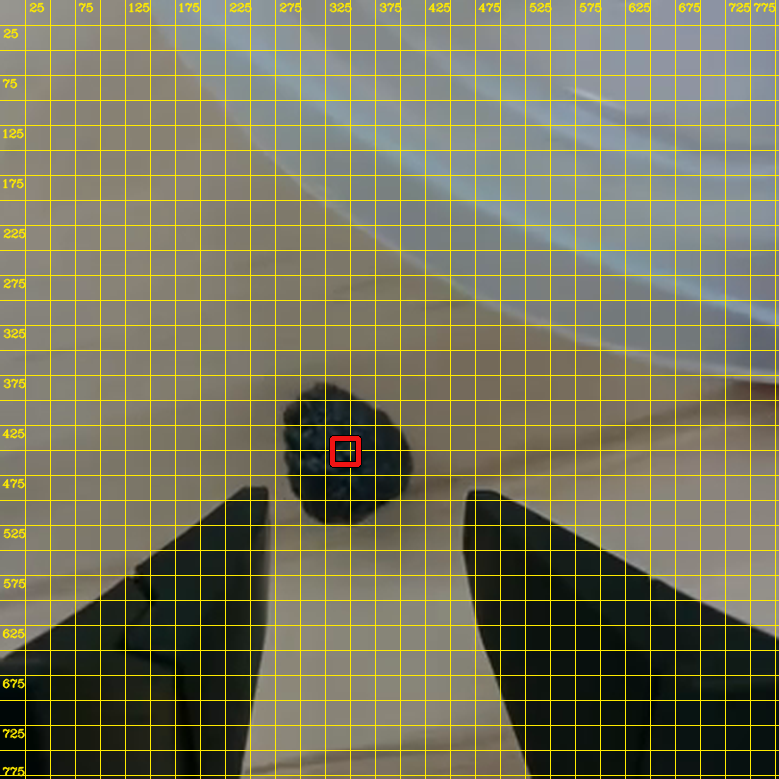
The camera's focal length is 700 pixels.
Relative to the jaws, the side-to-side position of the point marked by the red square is 2 millimeters left.
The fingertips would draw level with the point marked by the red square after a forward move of 31 millimeters.
